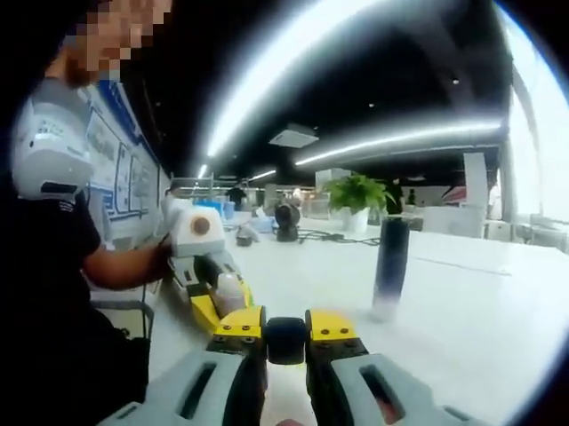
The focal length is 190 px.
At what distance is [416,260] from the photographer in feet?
1.376

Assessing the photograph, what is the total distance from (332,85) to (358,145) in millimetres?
1891

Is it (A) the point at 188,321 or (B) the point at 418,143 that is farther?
(B) the point at 418,143

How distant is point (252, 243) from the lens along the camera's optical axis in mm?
655

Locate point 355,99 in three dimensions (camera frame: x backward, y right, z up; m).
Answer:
(-2.489, 0.993, 1.913)

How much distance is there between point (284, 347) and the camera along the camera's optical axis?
8.7cm

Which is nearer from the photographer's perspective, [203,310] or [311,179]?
[203,310]

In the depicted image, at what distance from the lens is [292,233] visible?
2.289ft

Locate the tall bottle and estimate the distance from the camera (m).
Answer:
(390, 266), 0.181 m

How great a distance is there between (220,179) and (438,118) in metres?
5.548

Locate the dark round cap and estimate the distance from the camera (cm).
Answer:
[286, 340], 8.7 cm

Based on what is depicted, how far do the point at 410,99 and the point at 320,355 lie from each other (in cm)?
335.4

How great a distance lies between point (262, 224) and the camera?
2.975 ft

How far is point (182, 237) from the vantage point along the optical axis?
20.8 cm

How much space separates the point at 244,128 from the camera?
3621 millimetres

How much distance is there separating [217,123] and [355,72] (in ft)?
9.089

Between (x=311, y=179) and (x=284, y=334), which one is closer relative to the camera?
(x=284, y=334)

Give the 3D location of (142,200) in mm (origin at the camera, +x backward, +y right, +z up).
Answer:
(-2994, -3139, 380)

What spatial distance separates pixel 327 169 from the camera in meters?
5.802
